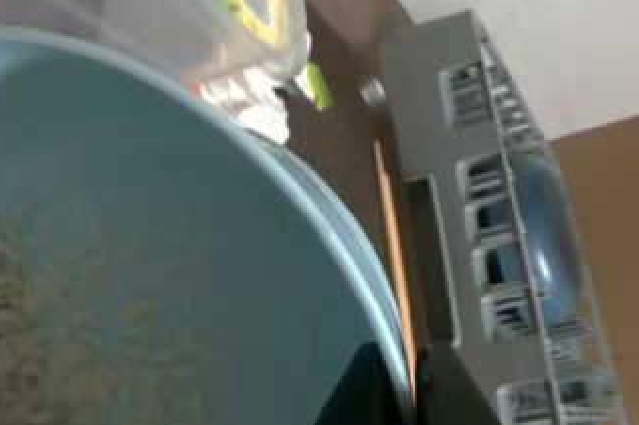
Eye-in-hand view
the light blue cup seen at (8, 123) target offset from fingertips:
left 0.079 m, up 0.020 m, forward 0.046 m
